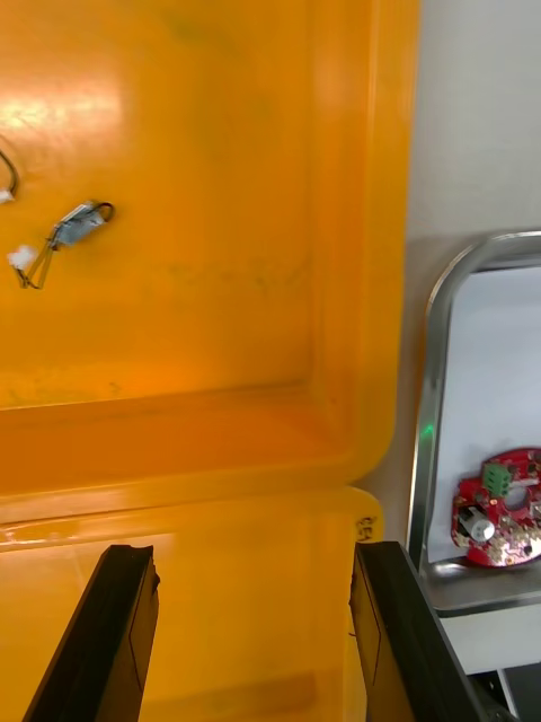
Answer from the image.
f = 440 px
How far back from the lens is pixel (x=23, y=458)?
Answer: About 20.3 centimeters from the camera.
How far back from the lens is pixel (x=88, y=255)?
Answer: About 21.1 centimeters from the camera.
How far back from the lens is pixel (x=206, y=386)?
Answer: About 24.4 centimeters from the camera.
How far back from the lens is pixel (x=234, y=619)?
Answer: About 31.8 centimeters from the camera.
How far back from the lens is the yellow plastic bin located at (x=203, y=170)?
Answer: About 20.2 centimeters from the camera.
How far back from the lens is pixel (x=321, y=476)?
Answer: About 19.4 centimeters from the camera.
